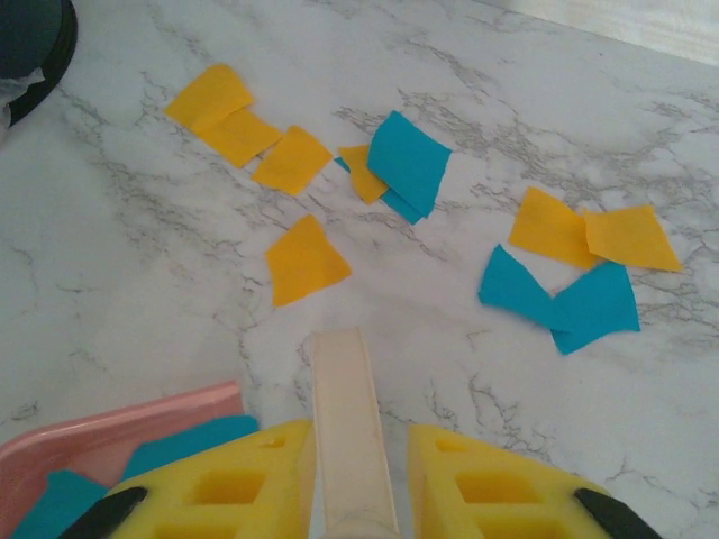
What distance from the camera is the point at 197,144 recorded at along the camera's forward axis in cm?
31.3

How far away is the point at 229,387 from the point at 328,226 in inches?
4.66

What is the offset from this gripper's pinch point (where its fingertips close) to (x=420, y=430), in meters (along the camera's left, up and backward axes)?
(-0.011, 0.006, 0.008)

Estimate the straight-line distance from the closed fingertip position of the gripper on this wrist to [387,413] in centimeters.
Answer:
16.1

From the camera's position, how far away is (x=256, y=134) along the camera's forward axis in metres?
0.318

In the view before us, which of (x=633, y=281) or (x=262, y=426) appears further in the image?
(x=633, y=281)

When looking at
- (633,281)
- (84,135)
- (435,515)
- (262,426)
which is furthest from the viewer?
(84,135)

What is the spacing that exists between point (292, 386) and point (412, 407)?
2.71 inches

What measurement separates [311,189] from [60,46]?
0.736ft

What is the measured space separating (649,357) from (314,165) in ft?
0.819

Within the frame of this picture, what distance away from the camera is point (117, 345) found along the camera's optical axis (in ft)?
0.832

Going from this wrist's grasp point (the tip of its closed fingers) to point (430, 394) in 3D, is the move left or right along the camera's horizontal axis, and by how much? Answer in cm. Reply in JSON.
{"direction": "right", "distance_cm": 4.0}

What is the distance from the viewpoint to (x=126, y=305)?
263 mm

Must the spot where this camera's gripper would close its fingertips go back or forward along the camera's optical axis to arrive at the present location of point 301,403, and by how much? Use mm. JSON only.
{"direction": "forward", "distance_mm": 154}

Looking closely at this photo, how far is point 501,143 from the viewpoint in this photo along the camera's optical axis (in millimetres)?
329

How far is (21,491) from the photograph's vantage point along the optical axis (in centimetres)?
21.2

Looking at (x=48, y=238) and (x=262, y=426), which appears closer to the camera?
(x=262, y=426)

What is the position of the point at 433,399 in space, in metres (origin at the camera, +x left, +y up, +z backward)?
(-0.042, -0.072, -0.252)

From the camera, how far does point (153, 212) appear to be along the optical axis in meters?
0.290

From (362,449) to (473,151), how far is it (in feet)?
0.936

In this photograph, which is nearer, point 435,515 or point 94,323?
point 435,515

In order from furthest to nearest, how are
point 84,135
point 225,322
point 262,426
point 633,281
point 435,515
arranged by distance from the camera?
point 84,135, point 633,281, point 225,322, point 262,426, point 435,515

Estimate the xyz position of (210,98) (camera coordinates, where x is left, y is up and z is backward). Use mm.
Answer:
(111, 131, -329)

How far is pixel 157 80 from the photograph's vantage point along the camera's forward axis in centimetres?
33.6

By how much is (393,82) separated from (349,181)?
0.332 ft

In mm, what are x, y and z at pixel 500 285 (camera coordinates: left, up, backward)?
(-90, -8, -281)

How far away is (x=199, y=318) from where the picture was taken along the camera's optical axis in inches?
10.36
